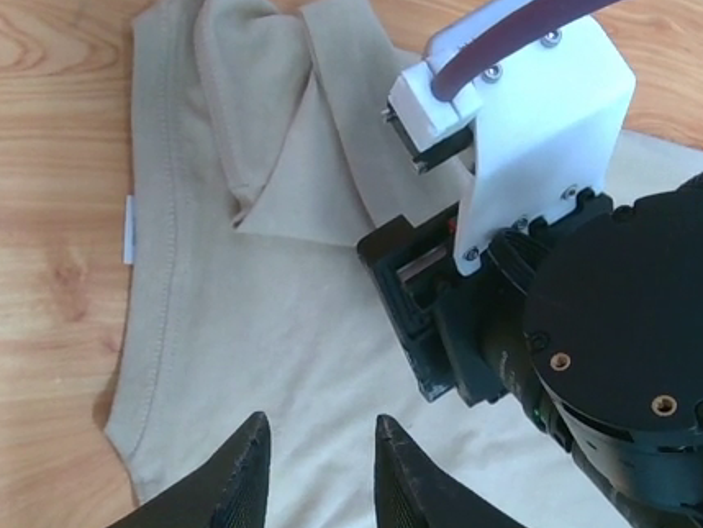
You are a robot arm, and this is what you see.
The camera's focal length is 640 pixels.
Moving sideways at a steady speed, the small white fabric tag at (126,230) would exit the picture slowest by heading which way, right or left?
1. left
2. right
2. right
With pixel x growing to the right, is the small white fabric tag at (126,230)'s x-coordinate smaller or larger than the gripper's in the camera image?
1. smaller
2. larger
1. smaller
